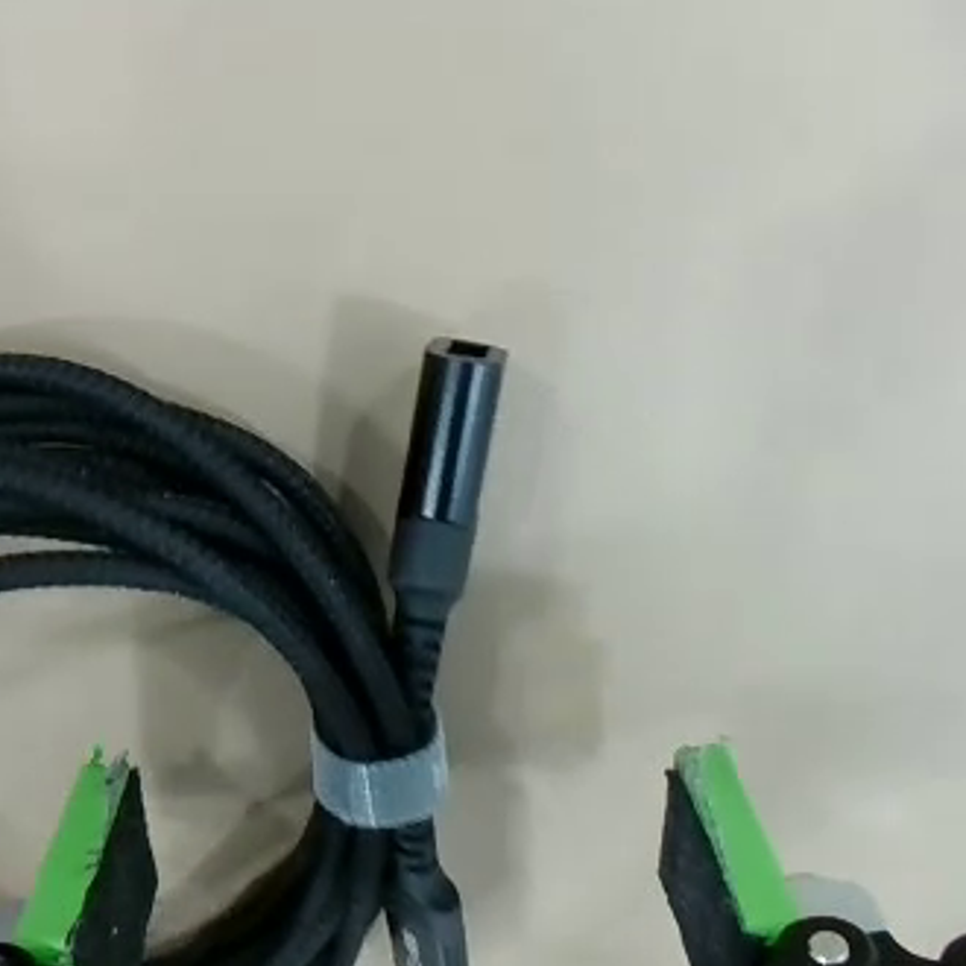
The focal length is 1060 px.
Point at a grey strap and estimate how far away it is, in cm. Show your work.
Position in the image: (393, 791)
Edges: (314, 787), (447, 768)
Apparent span = √((447 − 314)² + (787 − 768)²) = 134 px
Physical span ≈ 1.9 cm
Distance from the camera = focal length × physical span ÷ apparent span = 1060 × 1.9 ÷ 134 = 15.0 cm
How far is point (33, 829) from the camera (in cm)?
15.9
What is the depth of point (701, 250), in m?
0.149
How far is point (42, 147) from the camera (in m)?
0.131
